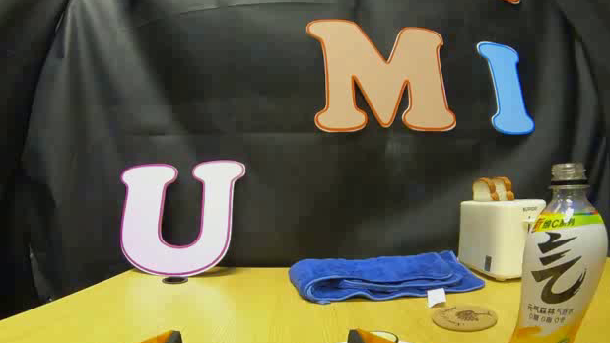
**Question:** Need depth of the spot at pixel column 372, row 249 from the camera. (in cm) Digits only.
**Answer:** 69.3

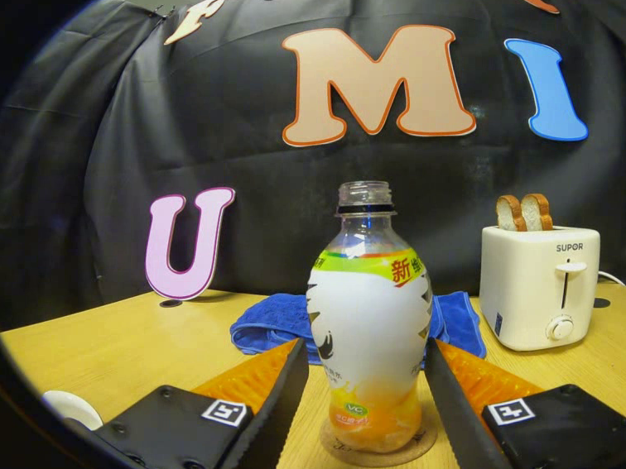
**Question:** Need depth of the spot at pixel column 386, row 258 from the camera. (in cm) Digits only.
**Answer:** 10.6

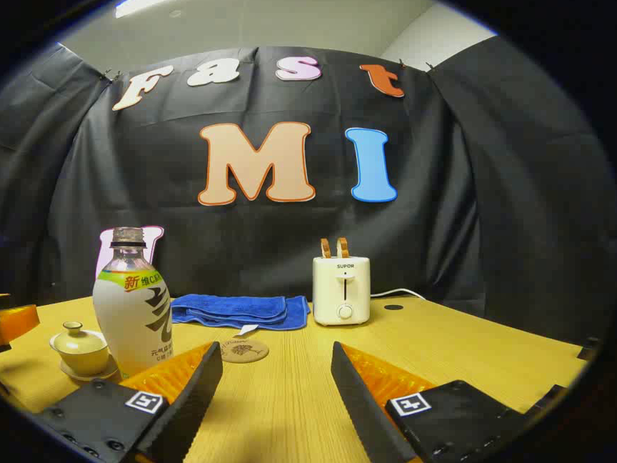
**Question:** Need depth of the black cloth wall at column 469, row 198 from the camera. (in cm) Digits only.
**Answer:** 69.3

